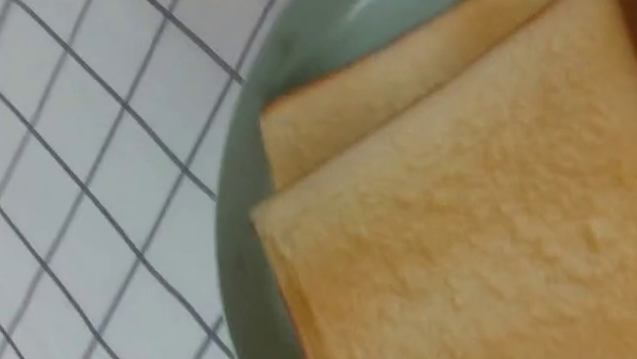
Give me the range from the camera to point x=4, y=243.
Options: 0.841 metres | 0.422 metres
0.422 metres
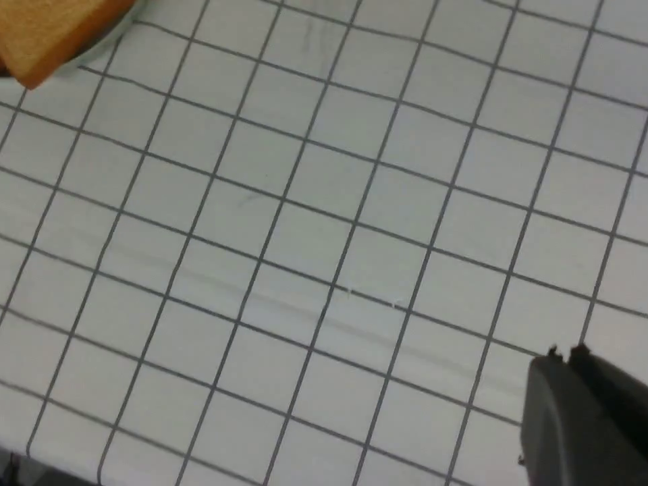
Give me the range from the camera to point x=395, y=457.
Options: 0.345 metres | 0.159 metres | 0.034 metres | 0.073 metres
0.345 metres
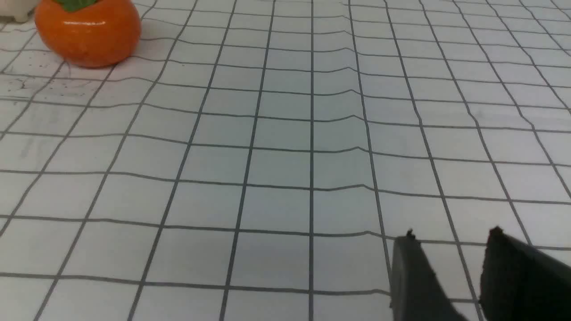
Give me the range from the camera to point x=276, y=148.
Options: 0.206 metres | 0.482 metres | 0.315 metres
0.315 metres
